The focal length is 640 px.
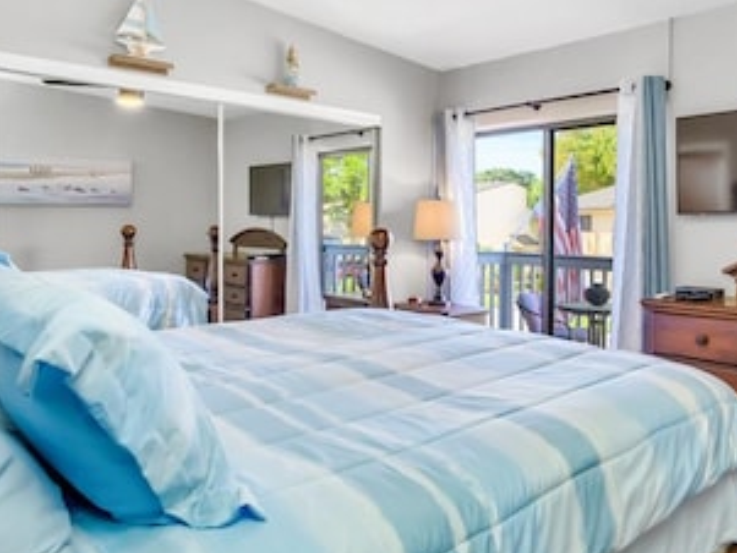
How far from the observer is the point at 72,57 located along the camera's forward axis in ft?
10.9

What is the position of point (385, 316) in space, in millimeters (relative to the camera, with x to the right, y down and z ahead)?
(98, 165, 2908)

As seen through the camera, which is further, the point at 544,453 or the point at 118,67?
the point at 118,67

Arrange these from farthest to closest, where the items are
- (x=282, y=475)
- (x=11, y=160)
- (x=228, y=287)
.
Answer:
(x=228, y=287) > (x=11, y=160) > (x=282, y=475)

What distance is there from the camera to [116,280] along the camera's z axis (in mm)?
3589

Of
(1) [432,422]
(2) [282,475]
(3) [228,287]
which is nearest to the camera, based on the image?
(2) [282,475]

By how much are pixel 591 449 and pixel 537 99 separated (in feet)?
11.2

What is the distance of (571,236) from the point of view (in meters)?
4.44

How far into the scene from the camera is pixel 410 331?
2.53m

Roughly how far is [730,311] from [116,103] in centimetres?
328

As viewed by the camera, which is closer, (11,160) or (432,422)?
(432,422)

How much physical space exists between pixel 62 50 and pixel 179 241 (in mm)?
1158

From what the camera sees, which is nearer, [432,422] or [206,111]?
[432,422]

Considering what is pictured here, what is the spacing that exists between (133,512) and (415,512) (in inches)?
16.9

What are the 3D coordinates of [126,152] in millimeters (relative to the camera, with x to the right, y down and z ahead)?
(-1275, -691, 3654)

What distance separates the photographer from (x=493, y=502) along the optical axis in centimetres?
121

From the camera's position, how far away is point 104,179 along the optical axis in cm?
362

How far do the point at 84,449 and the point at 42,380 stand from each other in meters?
0.13

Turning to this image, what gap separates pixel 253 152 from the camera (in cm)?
404

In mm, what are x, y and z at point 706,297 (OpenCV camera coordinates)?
(1771, 107, 3167)

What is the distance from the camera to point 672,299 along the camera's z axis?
3.20m

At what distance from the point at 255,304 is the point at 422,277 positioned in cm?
138

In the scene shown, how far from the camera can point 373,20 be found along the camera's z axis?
13.2ft
